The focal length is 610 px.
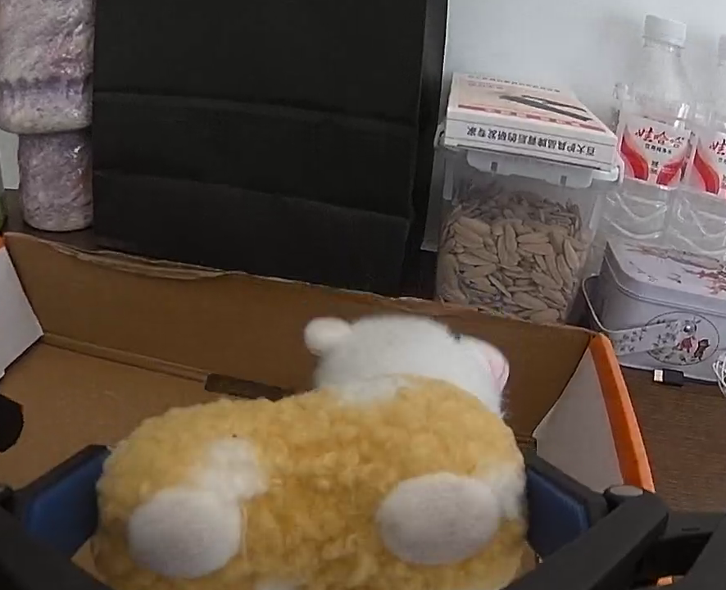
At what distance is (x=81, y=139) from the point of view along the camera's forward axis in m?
0.462

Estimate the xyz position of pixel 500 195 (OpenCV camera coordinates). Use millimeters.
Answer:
(88, -63, 380)

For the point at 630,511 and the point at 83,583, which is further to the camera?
the point at 630,511

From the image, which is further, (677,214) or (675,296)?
(677,214)

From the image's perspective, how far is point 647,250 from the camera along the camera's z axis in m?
0.405

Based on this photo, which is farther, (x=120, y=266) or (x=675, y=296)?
(x=675, y=296)

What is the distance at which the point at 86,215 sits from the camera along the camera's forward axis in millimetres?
489

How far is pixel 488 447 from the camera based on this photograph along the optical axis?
11.0 cm

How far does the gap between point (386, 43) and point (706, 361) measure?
0.969 ft

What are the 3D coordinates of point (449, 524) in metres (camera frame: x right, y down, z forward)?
(0.015, 0.039, 0.099)

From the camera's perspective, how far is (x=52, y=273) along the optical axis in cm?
31.2

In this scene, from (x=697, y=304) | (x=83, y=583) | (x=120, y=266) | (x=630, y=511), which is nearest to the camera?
(x=83, y=583)

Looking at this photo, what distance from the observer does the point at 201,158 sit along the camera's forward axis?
42.2 cm

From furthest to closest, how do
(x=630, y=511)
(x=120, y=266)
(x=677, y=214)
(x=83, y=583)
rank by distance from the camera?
(x=677, y=214) > (x=120, y=266) > (x=630, y=511) > (x=83, y=583)

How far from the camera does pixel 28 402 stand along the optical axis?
0.285 metres

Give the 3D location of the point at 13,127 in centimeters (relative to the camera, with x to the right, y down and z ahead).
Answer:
(-28.4, -14.1, 42.8)

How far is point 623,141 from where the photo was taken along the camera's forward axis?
0.407 m

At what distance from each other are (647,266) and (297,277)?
24.6cm

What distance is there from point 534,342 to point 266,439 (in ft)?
0.634

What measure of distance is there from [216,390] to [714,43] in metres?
0.436

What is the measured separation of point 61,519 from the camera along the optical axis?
0.309ft

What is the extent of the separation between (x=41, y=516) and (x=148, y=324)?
23.5 centimetres
